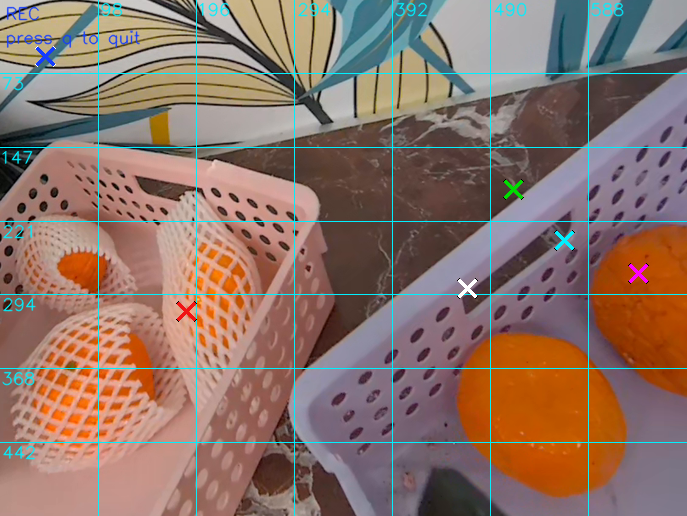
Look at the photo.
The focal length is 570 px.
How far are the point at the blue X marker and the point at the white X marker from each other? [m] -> 0.386 m
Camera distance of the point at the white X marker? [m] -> 0.290 m
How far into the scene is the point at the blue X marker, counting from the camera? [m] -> 0.443 m
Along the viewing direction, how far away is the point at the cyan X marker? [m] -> 0.324 m
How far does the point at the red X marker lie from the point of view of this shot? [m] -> 0.328 m
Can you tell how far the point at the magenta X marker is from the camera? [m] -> 0.294 m
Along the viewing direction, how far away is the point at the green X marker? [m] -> 0.412 m
